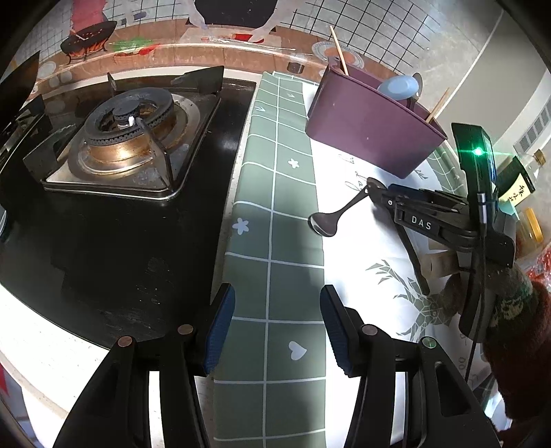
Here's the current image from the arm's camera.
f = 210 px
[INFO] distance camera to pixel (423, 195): 20.9 cm
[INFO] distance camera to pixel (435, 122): 22.0 cm
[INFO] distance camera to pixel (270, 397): 11.8 cm
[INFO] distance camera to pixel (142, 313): 12.2 cm
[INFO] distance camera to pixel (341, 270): 18.3 cm
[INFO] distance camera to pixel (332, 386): 13.2 cm
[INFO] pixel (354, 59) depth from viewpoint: 31.3 cm
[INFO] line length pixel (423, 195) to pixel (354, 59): 33.7 cm
